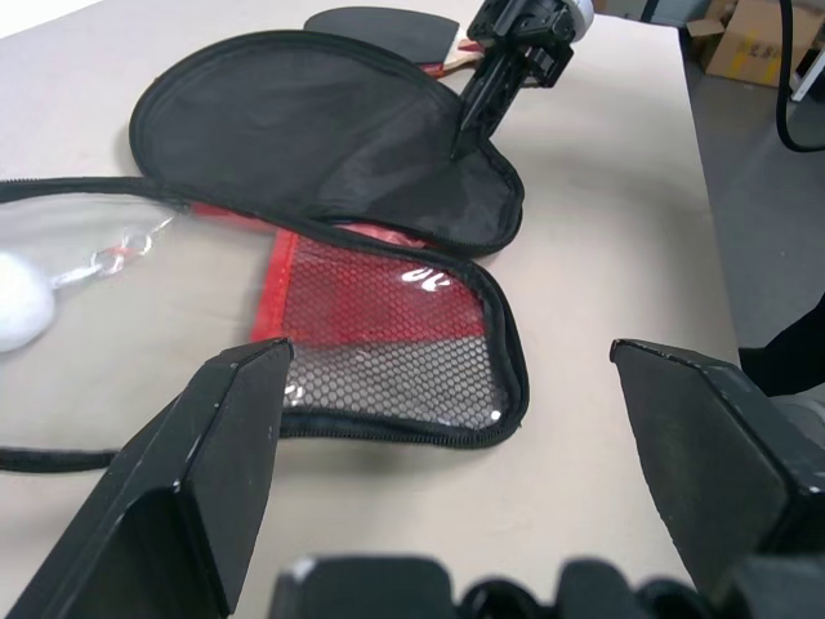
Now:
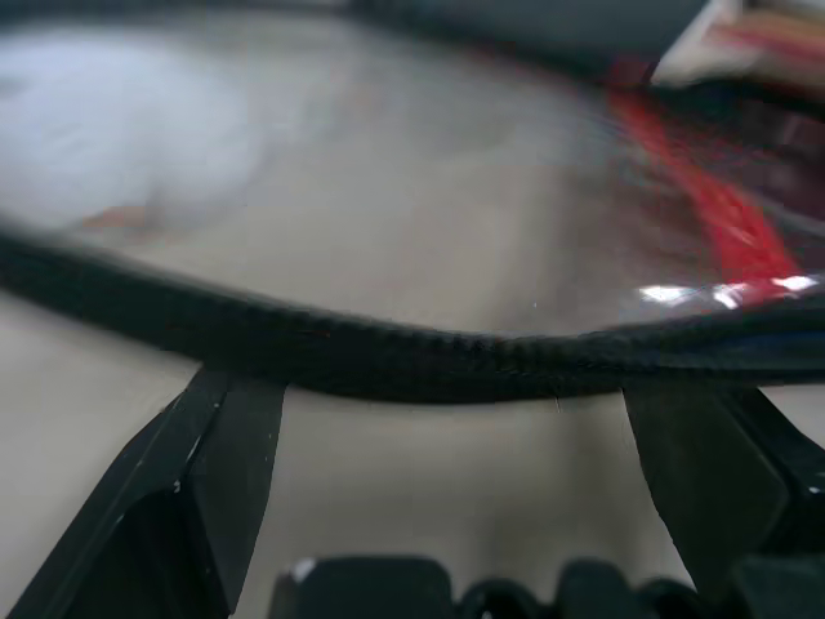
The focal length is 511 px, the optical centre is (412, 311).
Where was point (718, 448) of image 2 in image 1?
on the gripper
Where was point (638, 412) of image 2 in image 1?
on the gripper
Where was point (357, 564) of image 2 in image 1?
on the gripper
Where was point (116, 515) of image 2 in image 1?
on the gripper
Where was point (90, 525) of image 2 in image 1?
on the gripper
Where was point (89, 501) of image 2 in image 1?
on the gripper
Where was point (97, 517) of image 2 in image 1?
on the gripper
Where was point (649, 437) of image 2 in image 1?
on the gripper
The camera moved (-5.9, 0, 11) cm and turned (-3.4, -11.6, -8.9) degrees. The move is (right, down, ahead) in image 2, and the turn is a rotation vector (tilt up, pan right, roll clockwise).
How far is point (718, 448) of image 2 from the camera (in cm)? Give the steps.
Match in image 1: it moves with the camera, so can't triangulate
Estimated depth ≈ 7.0 cm
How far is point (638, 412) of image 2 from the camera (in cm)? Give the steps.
Match in image 1: it moves with the camera, so can't triangulate
Estimated depth ≈ 8.8 cm
